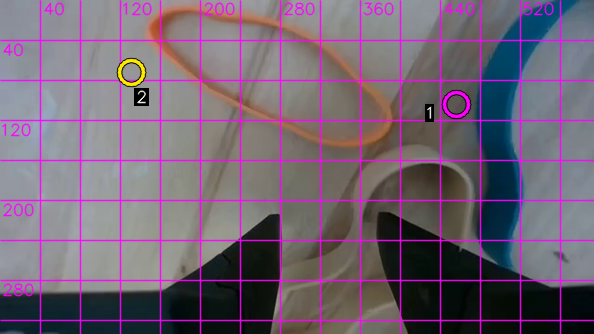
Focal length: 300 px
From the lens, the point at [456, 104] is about 98 millimeters away.
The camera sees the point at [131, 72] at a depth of 100 millimeters.
